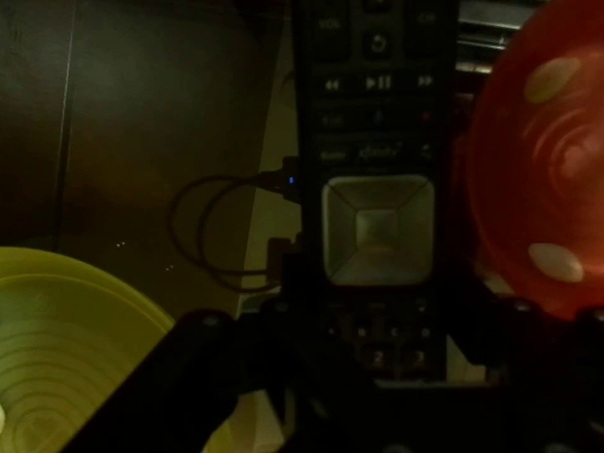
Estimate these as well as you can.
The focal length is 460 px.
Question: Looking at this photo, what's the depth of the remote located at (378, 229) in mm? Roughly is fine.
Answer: about 143 mm

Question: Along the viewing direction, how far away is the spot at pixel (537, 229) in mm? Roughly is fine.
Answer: about 179 mm

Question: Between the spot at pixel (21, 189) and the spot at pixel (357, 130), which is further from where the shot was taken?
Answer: the spot at pixel (21, 189)

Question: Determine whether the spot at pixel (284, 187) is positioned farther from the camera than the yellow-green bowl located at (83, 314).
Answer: yes

